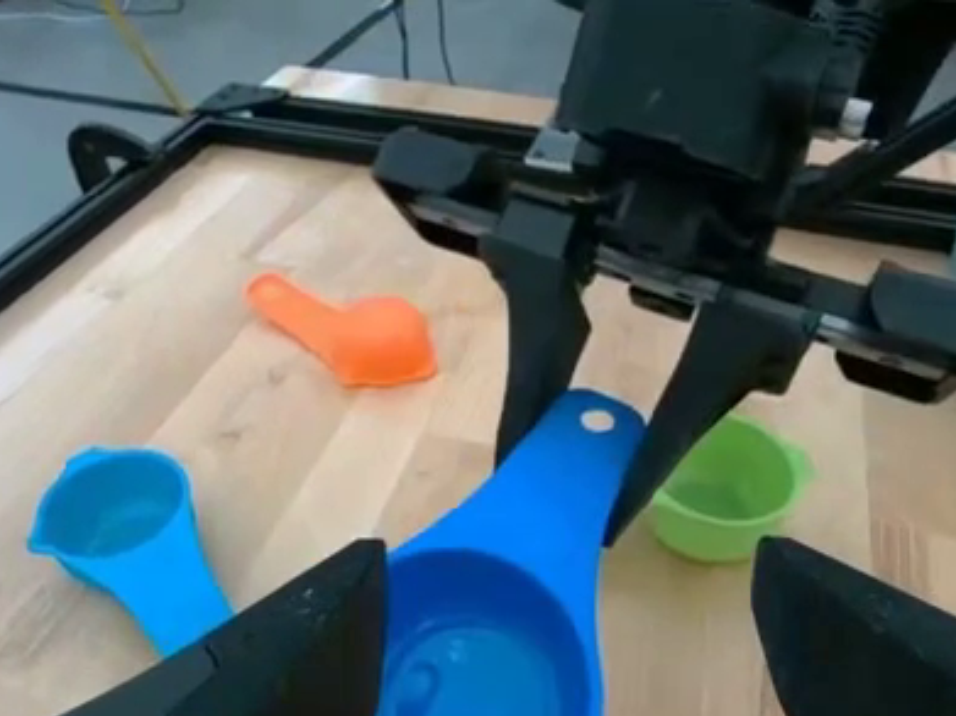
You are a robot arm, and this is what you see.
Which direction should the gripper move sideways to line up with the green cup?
right
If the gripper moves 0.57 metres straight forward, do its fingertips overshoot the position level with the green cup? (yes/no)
Yes
